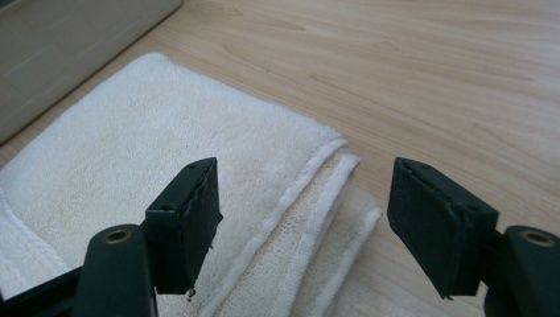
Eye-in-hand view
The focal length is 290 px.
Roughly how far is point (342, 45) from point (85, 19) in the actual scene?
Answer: My estimate is 0.209 m.
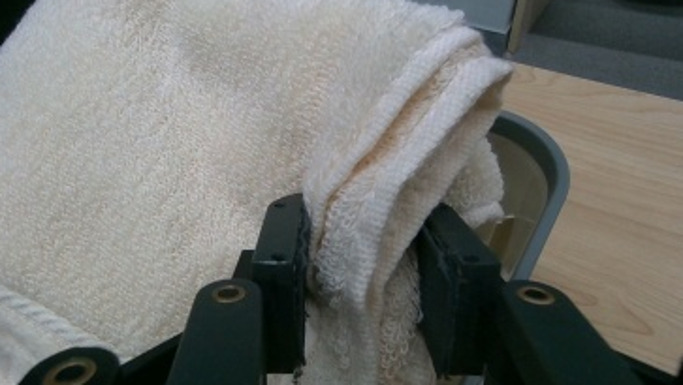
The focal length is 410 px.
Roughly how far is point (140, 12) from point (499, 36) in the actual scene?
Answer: My estimate is 1.380 m.
